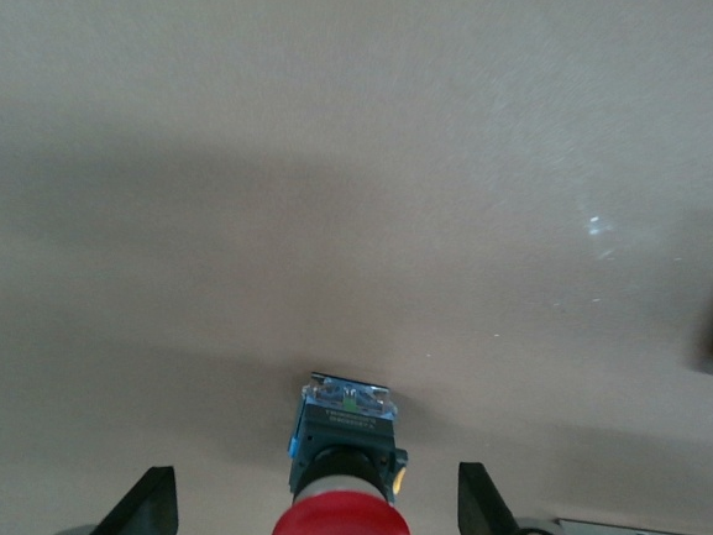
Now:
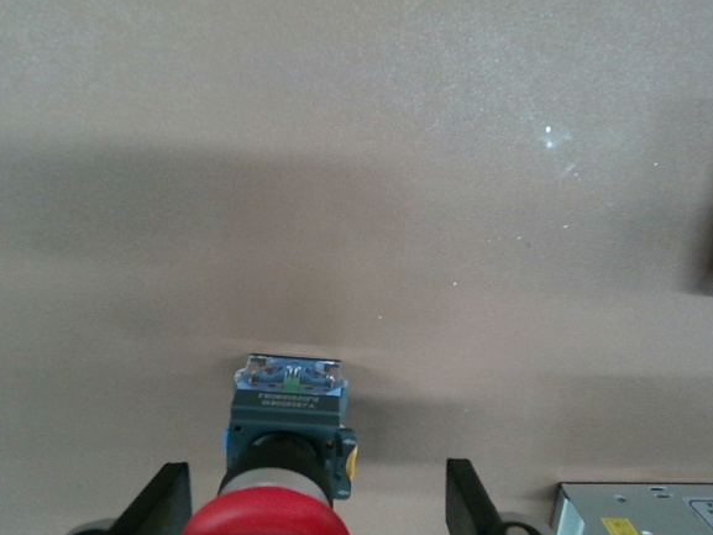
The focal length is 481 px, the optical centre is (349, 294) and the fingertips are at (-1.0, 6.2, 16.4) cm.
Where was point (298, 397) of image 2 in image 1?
[359, 416]
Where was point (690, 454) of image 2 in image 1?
[673, 507]
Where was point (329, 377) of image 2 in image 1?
[379, 402]
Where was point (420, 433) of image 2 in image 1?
[446, 459]
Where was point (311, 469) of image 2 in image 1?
[376, 480]
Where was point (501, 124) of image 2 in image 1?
[556, 209]
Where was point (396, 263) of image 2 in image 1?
[448, 311]
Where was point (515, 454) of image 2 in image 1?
[524, 488]
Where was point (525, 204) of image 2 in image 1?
[565, 277]
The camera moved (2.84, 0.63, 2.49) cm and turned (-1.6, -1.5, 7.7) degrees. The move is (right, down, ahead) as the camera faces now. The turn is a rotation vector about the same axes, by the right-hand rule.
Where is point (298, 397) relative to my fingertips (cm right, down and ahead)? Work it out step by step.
In image 1: (359, 416)
Lens distortion: small
With the camera's turn undone = (359, 416) rotated by (1.6, 1.5, -7.7) degrees = (387, 399)
Disparity in x = 387 - 298 = 89 px
Pixels from centre = 387 - 349 = 38 px
Depth = (focal length * move right - pixels from centre * move ahead) / disparity = (481 * 2.84 - 38 * 2.49) / 89 = (1366.04 - 94.62) / 89 = 1271.42 / 89 = 14.3 cm
Right of the camera = (x - centre x) * depth / focal length = (298 - 349) * 14.3 / 481 = -1.5 cm
Down from the camera = (y - centre y) * depth / focal length = (397 - 294) * 14.3 / 481 = 3.1 cm
Offset = (right, down, depth) - fingertips = (-1.5, 3.1, 14.3) - (-1.0, 6.2, 16.4) = (-0.5, -3.1, -2.1) cm
Between the fingers? no
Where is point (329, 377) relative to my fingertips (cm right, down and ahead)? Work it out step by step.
In image 1: (379, 402)
Lens distortion: small
With the camera's turn undone = (379, 402) rotated by (1.6, 1.5, -7.7) degrees = (405, 382)
Disparity in x = 405 - 329 = 76 px
Pixels from centre = 405 - 349 = 56 px
Depth = (focal length * move right - pixels from centre * move ahead) / disparity = (481 * 2.84 - 56 * 2.49) / 76 = (1366.04 - 139.44) / 76 = 1226.6 / 76 = 16.1 cm
Right of the camera = (x - centre x) * depth / focal length = (329 - 349) * 16.1 / 481 = -0.7 cm
Down from the camera = (y - centre y) * depth / focal length = (377 - 294) * 16.1 / 481 = 2.8 cm
Offset = (right, down, depth) - fingertips = (-0.7, 2.8, 16.1) - (-1.0, 6.2, 16.4) = (0.3, -3.4, -0.3) cm
Between the fingers? no
